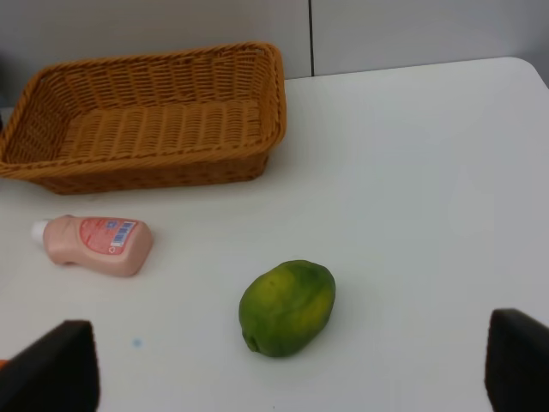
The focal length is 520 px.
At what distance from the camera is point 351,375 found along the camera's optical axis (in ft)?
1.28

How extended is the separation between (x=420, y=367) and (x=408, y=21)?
0.42m

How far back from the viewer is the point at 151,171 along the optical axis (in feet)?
1.69

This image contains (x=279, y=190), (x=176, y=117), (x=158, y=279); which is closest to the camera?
(x=158, y=279)

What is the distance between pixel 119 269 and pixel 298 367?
184 millimetres

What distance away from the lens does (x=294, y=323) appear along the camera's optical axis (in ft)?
1.22

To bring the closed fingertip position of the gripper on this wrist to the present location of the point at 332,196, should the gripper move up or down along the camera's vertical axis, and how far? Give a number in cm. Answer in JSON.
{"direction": "up", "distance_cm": 4.4}

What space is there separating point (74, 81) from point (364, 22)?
0.36 m

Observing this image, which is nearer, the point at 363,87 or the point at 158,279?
the point at 158,279

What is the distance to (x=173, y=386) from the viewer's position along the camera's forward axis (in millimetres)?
398

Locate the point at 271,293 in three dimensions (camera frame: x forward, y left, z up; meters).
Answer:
(0.379, 0.001, -0.062)

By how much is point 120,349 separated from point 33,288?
0.381 feet

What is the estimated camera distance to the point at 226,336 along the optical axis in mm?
422

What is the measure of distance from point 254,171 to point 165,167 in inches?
3.54

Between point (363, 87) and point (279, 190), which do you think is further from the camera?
point (363, 87)

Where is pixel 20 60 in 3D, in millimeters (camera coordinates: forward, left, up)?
(647, 313, 185)

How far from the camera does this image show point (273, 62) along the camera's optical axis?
58.7 cm

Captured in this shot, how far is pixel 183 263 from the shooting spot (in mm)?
480

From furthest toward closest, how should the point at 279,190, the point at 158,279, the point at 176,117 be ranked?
the point at 176,117 → the point at 279,190 → the point at 158,279

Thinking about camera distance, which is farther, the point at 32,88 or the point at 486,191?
the point at 32,88

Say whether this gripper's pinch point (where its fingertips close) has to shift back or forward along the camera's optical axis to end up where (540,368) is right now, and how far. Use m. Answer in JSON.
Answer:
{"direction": "back", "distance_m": 0.023}

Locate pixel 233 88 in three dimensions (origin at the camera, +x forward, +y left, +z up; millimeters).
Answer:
(636, 48, 148)

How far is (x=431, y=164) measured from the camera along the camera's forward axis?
54.1 centimetres

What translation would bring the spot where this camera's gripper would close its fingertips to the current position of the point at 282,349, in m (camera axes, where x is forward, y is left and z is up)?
(0.267, -0.002, -0.074)

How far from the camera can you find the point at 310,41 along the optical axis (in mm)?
644

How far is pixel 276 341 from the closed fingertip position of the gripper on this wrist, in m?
0.27

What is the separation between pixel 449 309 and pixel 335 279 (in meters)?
0.10
